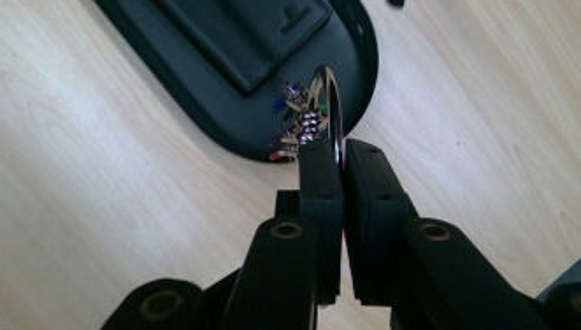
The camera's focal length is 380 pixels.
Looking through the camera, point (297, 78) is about 0.306 metres away.
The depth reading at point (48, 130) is 0.303 metres.
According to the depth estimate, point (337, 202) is 0.080 metres from the camera.
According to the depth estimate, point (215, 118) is 0.307 metres from the camera.
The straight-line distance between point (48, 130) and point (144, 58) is 0.095 metres.
